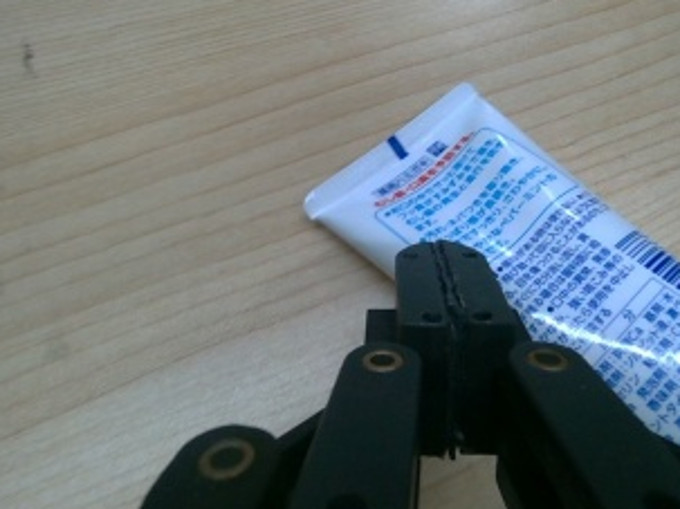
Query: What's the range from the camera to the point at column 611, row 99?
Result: Estimated at 14.7 cm.
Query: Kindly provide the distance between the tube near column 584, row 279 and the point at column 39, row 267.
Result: Close to 13.6 cm.
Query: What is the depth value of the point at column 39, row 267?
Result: The point at column 39, row 267 sits about 13.6 cm away.
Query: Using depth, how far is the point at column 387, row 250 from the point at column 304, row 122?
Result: My estimate is 5.4 cm.
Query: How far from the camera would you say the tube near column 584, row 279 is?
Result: It's about 9.9 cm away.
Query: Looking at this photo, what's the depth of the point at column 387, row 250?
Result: The camera is 12.0 cm from the point at column 387, row 250.
